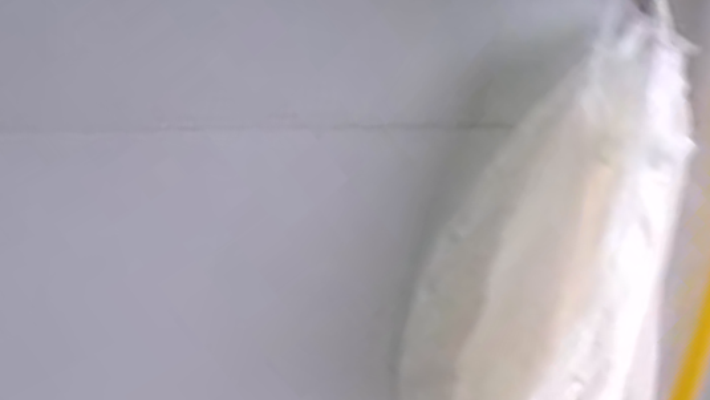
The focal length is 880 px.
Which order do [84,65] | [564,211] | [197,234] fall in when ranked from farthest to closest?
[197,234] > [564,211] > [84,65]

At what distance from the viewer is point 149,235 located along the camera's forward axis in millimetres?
510

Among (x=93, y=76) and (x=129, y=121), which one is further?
(x=129, y=121)

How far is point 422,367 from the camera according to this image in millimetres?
506

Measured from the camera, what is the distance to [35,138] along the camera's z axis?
16.37 inches

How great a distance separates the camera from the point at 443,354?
0.496m

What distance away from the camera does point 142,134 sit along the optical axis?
43.7 centimetres

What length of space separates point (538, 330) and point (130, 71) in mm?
236

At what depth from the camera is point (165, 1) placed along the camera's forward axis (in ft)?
1.168

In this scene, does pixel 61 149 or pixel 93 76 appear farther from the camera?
pixel 61 149

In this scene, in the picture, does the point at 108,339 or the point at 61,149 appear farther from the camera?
the point at 108,339

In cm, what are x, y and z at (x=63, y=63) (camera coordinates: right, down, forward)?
(-11.2, -5.2, 36.2)

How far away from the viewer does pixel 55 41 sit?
0.344 meters

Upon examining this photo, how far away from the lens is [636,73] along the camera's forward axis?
381mm

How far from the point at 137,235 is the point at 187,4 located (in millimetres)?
180

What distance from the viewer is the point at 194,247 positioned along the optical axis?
0.527 m

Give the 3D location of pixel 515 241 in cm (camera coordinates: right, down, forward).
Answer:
(8.2, 2.1, 44.2)

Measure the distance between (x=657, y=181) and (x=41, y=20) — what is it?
0.260 m

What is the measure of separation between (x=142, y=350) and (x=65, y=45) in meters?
0.277

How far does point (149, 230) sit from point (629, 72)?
0.275 m

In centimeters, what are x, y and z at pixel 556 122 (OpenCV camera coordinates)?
(9.4, -3.6, 40.5)

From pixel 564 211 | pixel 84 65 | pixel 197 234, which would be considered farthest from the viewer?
pixel 197 234

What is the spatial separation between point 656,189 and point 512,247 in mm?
82
